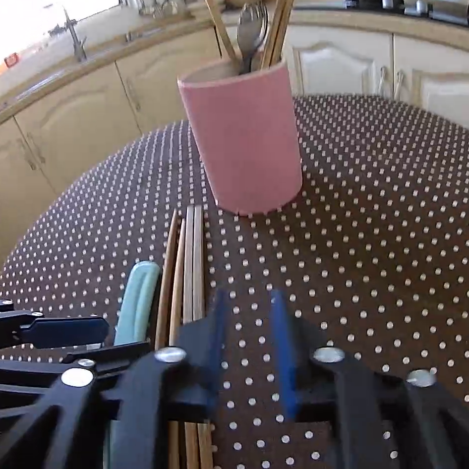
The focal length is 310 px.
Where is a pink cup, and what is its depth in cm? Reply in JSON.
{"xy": [243, 121], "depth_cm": 19.3}
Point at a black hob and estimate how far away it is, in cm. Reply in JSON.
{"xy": [449, 11], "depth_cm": 54.3}
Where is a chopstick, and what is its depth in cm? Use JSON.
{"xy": [226, 47], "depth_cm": 21.8}
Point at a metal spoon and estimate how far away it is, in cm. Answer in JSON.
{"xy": [251, 20], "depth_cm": 20.0}
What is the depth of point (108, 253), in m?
0.249
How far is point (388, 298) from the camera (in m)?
0.171
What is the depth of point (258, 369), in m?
0.157
